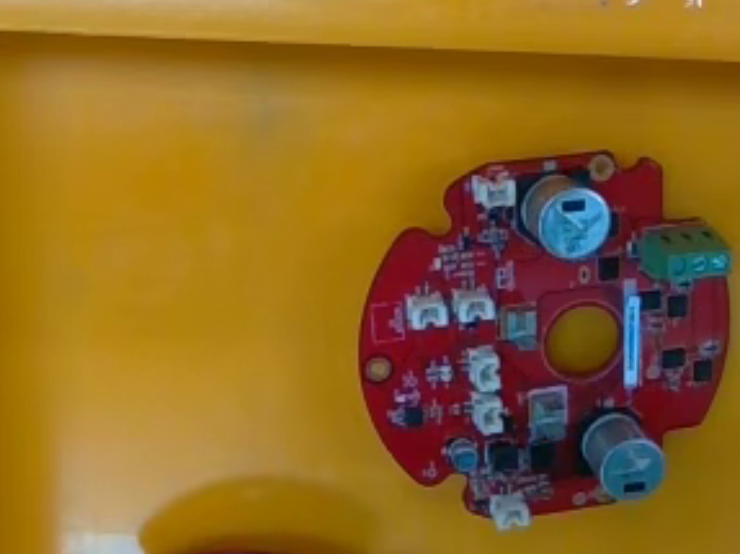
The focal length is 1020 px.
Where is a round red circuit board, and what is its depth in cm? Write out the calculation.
Location: (429, 328)
Endpoints: (398, 459), (667, 222)
Size in the image = √((667 - 398)² + (459 - 222)²) = 359 px
Real size ≈ 8.6 cm
Distance from the camera = focal length · real size / size in the image = 1020 · 8.6 / 359 = 24.4 cm
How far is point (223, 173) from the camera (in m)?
0.242
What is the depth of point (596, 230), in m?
0.218
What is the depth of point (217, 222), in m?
0.246
